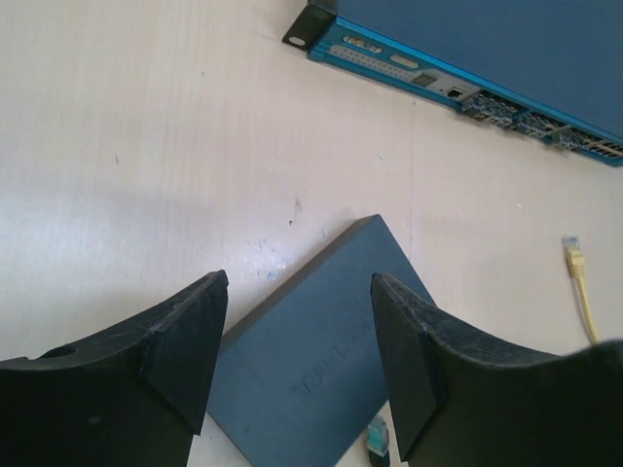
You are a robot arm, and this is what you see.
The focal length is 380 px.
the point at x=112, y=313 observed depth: 19.8 cm
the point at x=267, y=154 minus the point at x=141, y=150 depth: 3.6 cm
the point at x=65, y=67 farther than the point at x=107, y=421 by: 13.5 cm
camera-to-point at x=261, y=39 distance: 25.8 cm
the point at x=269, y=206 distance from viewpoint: 24.7 cm
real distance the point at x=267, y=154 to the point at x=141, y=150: 7.6 cm
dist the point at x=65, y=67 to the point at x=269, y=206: 13.4 cm
